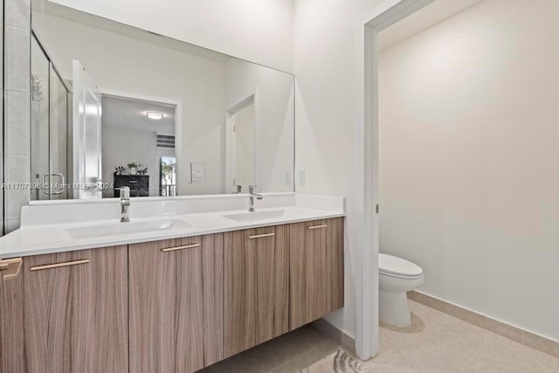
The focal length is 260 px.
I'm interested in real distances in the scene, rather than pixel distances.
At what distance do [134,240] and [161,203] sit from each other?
24.7 inches

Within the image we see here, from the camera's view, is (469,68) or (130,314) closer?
(130,314)

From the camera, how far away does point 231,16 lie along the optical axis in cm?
186

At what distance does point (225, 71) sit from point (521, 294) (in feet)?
8.40

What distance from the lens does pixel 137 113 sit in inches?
62.8

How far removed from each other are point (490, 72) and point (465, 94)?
20cm

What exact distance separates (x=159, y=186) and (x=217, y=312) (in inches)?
33.6

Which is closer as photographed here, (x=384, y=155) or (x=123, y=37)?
(x=123, y=37)

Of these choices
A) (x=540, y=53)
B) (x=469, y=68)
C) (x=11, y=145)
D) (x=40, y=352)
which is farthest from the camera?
(x=469, y=68)

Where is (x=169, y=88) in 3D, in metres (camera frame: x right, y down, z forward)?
(-0.72, -0.64, 1.70)

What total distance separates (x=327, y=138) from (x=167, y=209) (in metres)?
1.16

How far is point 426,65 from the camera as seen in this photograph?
231cm

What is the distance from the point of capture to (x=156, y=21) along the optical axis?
1.59 metres

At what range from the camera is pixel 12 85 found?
1.18m

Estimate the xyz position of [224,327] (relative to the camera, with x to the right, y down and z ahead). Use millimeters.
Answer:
(-260, 671, 1249)

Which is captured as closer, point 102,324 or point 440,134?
point 102,324

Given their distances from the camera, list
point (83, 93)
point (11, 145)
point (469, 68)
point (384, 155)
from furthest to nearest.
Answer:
1. point (384, 155)
2. point (469, 68)
3. point (83, 93)
4. point (11, 145)

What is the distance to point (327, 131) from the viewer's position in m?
1.85

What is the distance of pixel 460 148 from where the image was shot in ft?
6.84

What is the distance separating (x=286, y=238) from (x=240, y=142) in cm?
89

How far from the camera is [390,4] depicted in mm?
1429

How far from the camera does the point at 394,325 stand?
193cm

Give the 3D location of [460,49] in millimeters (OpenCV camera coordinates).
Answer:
(1440, -1090, 2080)
